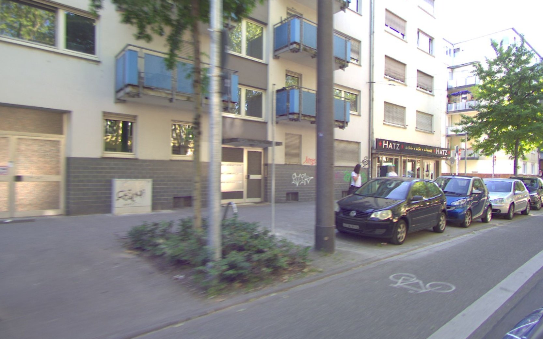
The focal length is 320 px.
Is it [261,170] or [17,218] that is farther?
[261,170]

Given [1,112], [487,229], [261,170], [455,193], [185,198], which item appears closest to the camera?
[1,112]

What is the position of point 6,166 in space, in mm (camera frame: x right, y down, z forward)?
(-7176, -71, 8458)

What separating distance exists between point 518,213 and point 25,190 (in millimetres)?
17660

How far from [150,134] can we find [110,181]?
6.34ft

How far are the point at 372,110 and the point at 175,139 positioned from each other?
11.2 meters

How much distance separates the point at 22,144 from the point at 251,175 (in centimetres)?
789

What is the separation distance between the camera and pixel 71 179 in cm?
910

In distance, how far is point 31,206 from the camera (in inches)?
346

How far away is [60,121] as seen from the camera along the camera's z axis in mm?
9232

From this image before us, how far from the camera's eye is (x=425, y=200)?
26.7ft

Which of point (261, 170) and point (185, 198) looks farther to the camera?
point (261, 170)

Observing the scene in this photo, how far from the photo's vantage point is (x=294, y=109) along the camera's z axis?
13084 millimetres

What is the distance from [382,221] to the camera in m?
7.08

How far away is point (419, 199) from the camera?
8.01 m

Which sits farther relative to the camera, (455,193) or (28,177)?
(455,193)

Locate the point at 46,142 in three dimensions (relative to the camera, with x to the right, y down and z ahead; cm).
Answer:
(-647, -74, 901)

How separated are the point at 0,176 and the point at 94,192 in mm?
2285

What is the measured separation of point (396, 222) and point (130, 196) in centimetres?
756

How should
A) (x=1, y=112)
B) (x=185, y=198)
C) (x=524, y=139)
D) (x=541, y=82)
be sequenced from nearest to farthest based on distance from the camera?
(x=1, y=112)
(x=185, y=198)
(x=541, y=82)
(x=524, y=139)

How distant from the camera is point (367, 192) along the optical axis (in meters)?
8.29

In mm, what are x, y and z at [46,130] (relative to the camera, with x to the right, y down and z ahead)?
(-6455, -1078, 9018)

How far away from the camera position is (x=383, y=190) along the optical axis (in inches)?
372
